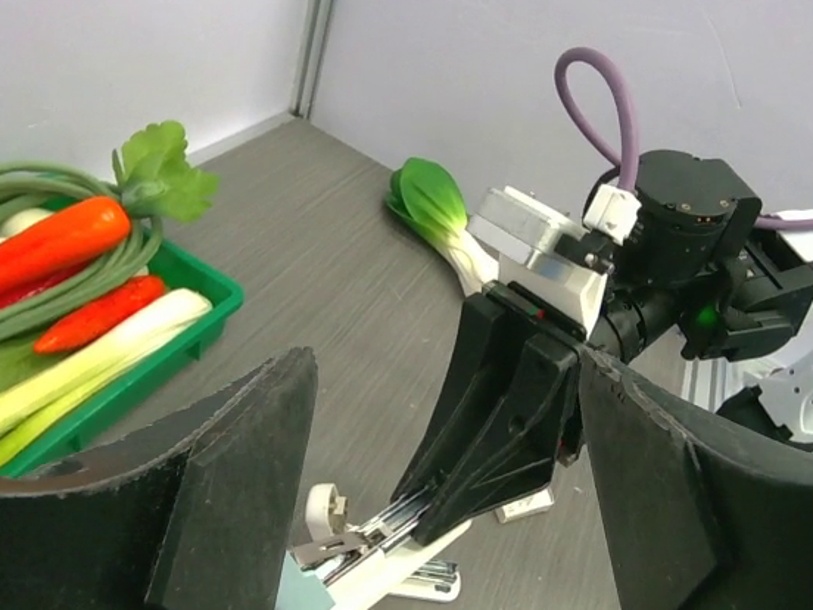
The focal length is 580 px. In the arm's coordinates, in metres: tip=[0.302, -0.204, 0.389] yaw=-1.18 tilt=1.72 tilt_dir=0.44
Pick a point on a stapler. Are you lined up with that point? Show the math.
Stapler: at (363, 575)
Spot straight below the gripper: (337, 598)
Error right in the image ≈ 0.010 m
Error up in the image ≈ 0.011 m
Image right, in the arm's axes = (cos(yaw), sin(yaw)) = (cos(-1.18), sin(-1.18)) = (0.381, -0.925)
Image up, in the arm's axes = (-sin(yaw), cos(yaw)) = (0.925, 0.381)
Move = error right × image right + error up × image up = 0.010 × (0.381, -0.925) + 0.011 × (0.925, 0.381) = (0.014, -0.005) m
Target = tip + move = (0.302, -0.204) + (0.014, -0.005) = (0.316, -0.209) m
Distance to move = √(0.014² + (-0.005)²) = 0.015 m
Lined up (within 0.02 m)? 0.015 < 0.02, so yes
